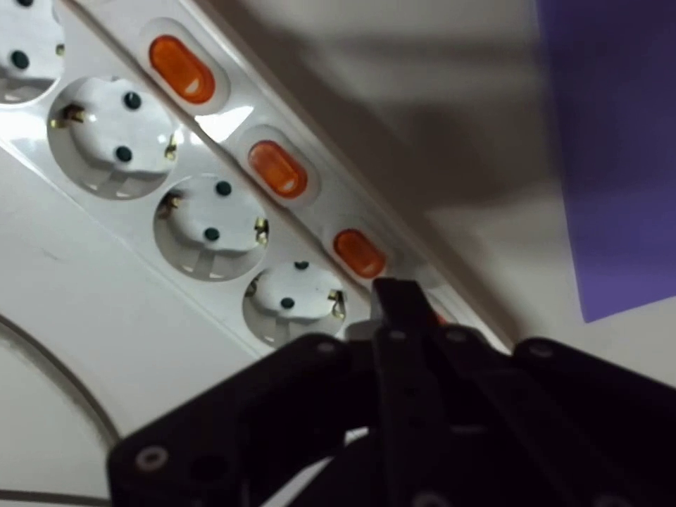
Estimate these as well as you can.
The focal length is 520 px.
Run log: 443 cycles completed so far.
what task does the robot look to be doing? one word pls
Switching
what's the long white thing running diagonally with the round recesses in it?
It's a power strip with several round sockets.
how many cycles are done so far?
443 cycles have been completed so far.
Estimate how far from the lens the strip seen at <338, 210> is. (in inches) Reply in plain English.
Close to 7.1 inches.
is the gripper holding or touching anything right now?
It doesn't seem to be holding anything, but its black tip is at or right by the lowest visible orange switch.
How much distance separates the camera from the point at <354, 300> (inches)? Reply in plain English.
Somewhere near 7.7 inches.
